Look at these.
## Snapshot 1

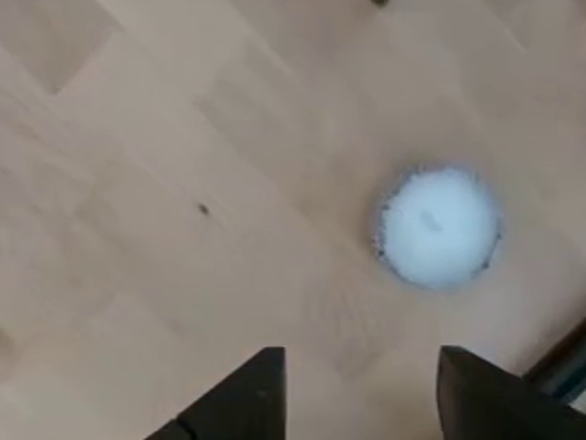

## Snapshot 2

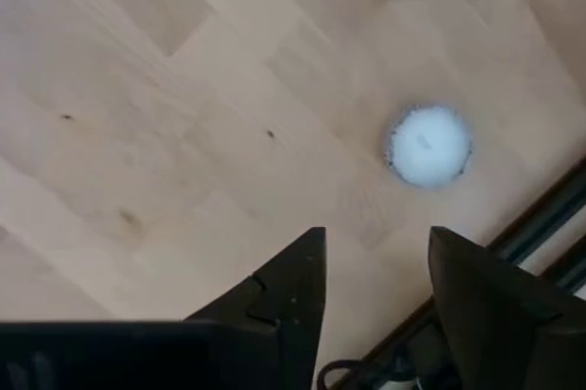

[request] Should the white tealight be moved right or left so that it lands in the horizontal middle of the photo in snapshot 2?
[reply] left
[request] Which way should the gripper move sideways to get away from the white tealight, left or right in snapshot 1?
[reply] left
